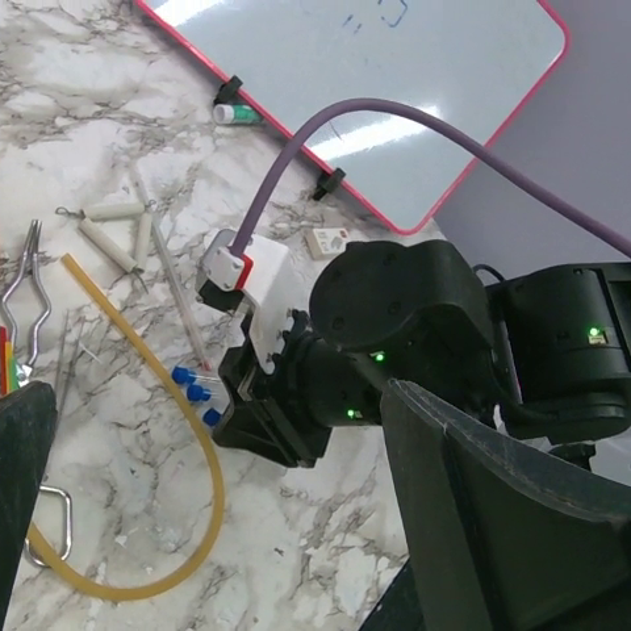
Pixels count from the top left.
Bucketing x into two bins where bin 0 is the left half, which does the blue cap at [199, 395] fall in, column 1 or column 0?
=> Column 0.
If you stuck a marker halfway between the amber rubber tube at [82, 584] and the blue cap at [199, 395], which side of the marker would the blue cap at [199, 395] be on, left or right?
=> Right.
If someone wants to set a spoon beside the amber rubber tube at [82, 584] on the side opposite the gripper, which side, right or left, in the camera's view should they use?
=> Left.
